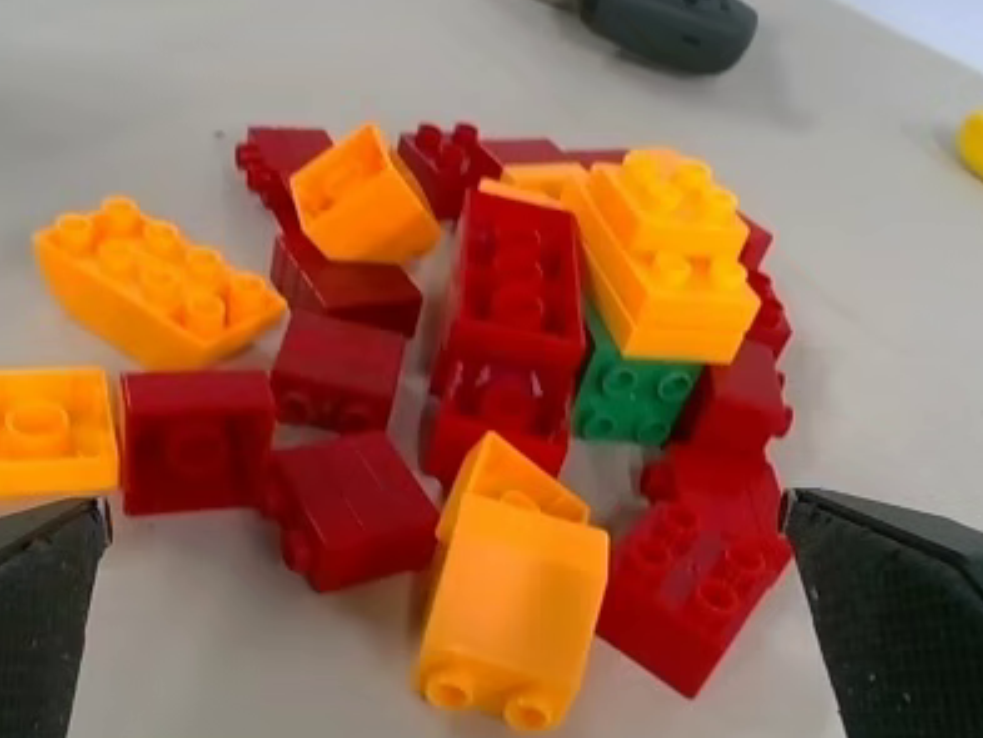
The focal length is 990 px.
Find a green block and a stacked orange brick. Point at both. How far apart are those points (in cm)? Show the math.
Green block: pixel (636, 394), depth ≈ 24.8 cm
Stacked orange brick: pixel (671, 263), depth ≈ 22.9 cm
Gap in the image plane ≈ 3.0 cm
Depth gap = 24.8 - 22.9 = 1.9 cm
Straight-line distance = sqrt(gap in the image plane^2 + depth gap^2) = sqrt(3.0^2 + 1.9^2) = 3.6 cm
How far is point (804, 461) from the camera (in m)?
0.280
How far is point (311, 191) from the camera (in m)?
0.264
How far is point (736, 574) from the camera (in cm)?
20.2
